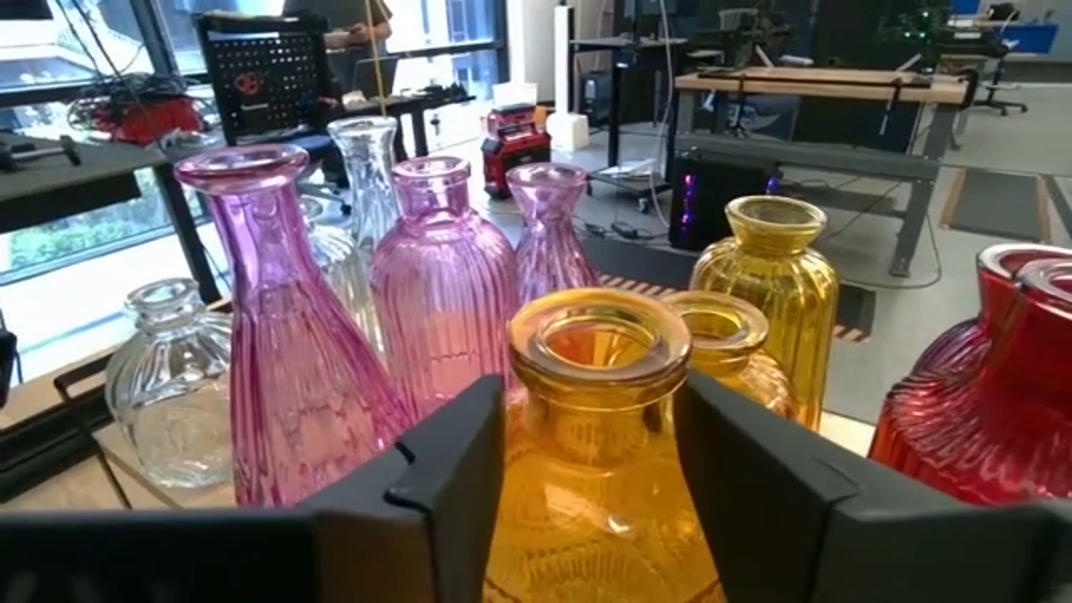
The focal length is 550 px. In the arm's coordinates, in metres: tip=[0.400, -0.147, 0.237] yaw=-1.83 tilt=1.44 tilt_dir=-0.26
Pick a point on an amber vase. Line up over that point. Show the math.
Amber vase: at (597, 541)
Spot straight below the gripper: (600, 396)
Error right in the picture ≈ -0.003 m
Error up in the picture ≈ -0.021 m
Picture right, in the arm's axes = (cos(yaw), sin(yaw)) = (cos(-1.83), sin(-1.83)) = (-0.256, -0.967)
Picture up, in the arm's axes = (-sin(yaw), cos(yaw)) = (0.967, -0.256)
Move = error right × picture right + error up × picture up = -0.003 × (-0.256, -0.967) + (-0.021) × (0.967, -0.256) = (-0.020, 0.008) m
Goal = tip + move = (0.400, -0.147) + (-0.020, 0.008) = (0.380, -0.139) m
Length of the move = √((-0.020)² + 0.008²) = 0.022 m
Lined up already (within 0.02 m)? 0.022 ≥ 0.02, so no
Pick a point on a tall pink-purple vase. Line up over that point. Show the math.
Tall pink-purple vase: at (444, 265)
Spot straight below the gripper: (600, 396)
Error right in the picture ≈ -0.052 m
Error up in the picture ≈ 0.106 m
Picture right, in the arm's axes = (cos(yaw), sin(yaw)) = (cos(-1.83), sin(-1.83)) = (-0.256, -0.967)
Picture up, in the arm's axes = (-sin(yaw), cos(yaw)) = (0.967, -0.256)
Move = error right × picture right + error up × picture up = -0.052 × (-0.256, -0.967) + 0.106 × (0.967, -0.256) = (0.116, 0.023) m
Goal = tip + move = (0.400, -0.147) + (0.116, 0.023) = (0.516, -0.124) m
Length of the move = √(0.116² + 0.023²) = 0.118 m
Lined up already (within 0.02 m)? 0.118 ≥ 0.02, so no
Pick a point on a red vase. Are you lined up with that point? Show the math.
Red vase: at (974, 434)
Spot straight below the gripper: (600, 396)
Error right in the picture ≈ 0.084 m
Error up in the picture ≈ 0.005 m, after correcting for the viewing angle (in raw pixels, the point is below the landing spot)
Picture right, in the arm's axes = (cos(yaw), sin(yaw)) = (cos(-1.83), sin(-1.83)) = (-0.256, -0.967)
Picture up, in the arm's axes = (-sin(yaw), cos(yaw)) = (0.967, -0.256)
Move = error right × picture right + error up × picture up = 0.084 × (-0.256, -0.967) + 0.005 × (0.967, -0.256) = (-0.017, -0.083) m
Goal = tip + move = (0.400, -0.147) + (-0.017, -0.083) = (0.383, -0.230) m
Length of the move = √((-0.017)² + (-0.083)²) = 0.085 m
Lined up (within 0.02 m)? 0.085 ≥ 0.02, so no
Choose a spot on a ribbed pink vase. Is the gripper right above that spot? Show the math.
Ribbed pink vase: at (545, 183)
Spot straight below the gripper: (600, 396)
Error right in the picture ≈ -0.012 m
Error up in the picture ≈ 0.158 m
Picture right, in the arm's axes = (cos(yaw), sin(yaw)) = (cos(-1.83), sin(-1.83)) = (-0.256, -0.967)
Picture up, in the arm's axes = (-sin(yaw), cos(yaw)) = (0.967, -0.256)
Move = error right × picture right + error up × picture up = -0.012 × (-0.256, -0.967) + 0.158 × (0.967, -0.256) = (0.156, -0.029) m
Goal = tip + move = (0.400, -0.147) + (0.156, -0.029) = (0.556, -0.176) m
Length of the move = √(0.156² + (-0.029)²) = 0.159 m
Lined up (within 0.02 m)? 0.159 ≥ 0.02, so no
